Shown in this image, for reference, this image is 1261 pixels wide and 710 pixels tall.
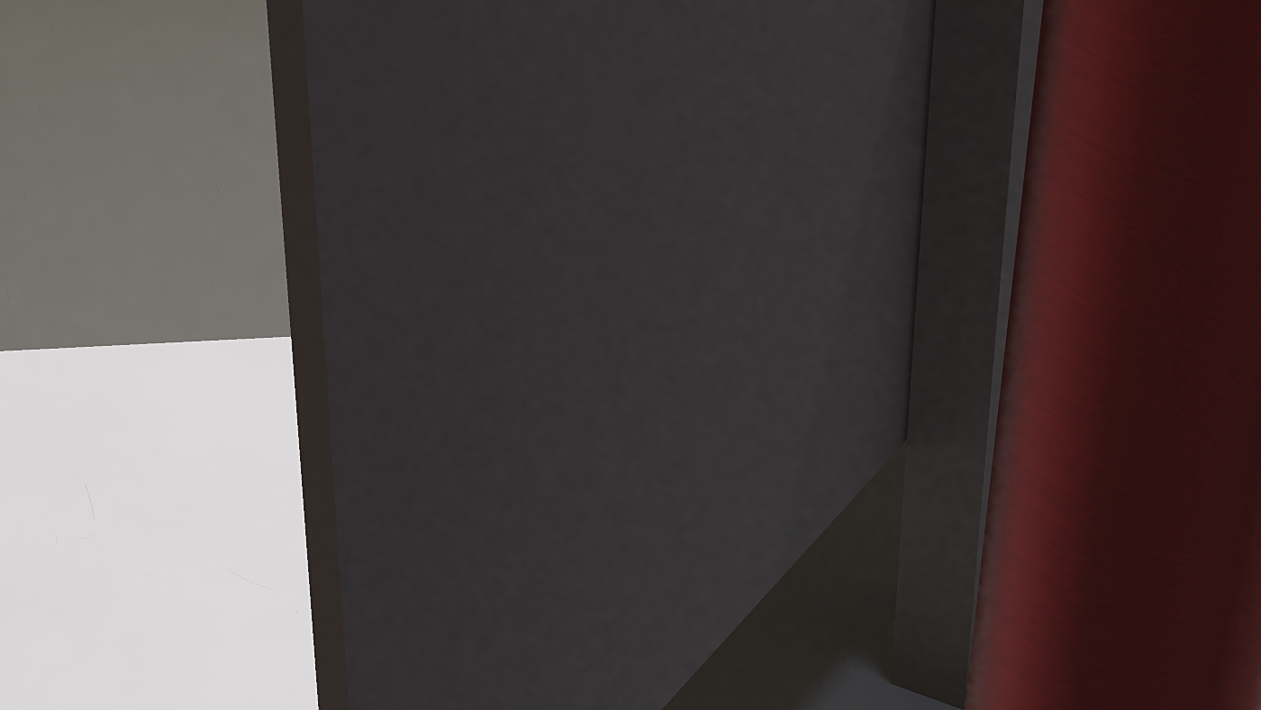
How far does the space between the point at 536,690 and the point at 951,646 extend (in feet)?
0.759

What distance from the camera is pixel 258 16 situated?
3.018 m

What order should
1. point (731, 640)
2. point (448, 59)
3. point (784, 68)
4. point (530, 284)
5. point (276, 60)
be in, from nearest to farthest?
point (276, 60) < point (448, 59) < point (530, 284) < point (784, 68) < point (731, 640)

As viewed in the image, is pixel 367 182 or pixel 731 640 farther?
pixel 731 640

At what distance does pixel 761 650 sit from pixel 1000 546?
0.515 m

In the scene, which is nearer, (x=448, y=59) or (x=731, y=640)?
(x=448, y=59)

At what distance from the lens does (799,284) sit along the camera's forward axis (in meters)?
0.730

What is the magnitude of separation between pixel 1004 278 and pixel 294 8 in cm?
33.4

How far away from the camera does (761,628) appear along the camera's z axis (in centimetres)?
90.2

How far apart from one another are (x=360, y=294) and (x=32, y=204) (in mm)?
2196

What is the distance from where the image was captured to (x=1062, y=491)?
1.199 ft

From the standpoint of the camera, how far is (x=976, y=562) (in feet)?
2.751

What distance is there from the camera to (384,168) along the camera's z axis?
53.8cm

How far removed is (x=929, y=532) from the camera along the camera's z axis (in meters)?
0.842

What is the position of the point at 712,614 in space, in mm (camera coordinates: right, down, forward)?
(22, 68, 742)

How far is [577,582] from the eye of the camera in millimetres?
664

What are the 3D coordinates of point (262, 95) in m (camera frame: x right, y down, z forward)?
(-0.373, -0.263, 2.865)

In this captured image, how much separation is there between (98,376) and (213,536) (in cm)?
11.4

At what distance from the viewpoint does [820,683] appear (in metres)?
0.879

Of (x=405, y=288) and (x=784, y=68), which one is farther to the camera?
(x=784, y=68)

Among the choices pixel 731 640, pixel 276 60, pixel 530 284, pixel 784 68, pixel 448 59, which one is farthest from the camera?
pixel 731 640

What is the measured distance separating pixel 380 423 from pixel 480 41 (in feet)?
0.257

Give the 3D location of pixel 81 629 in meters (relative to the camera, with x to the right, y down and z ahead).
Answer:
(-0.178, 0.089, 0.917)
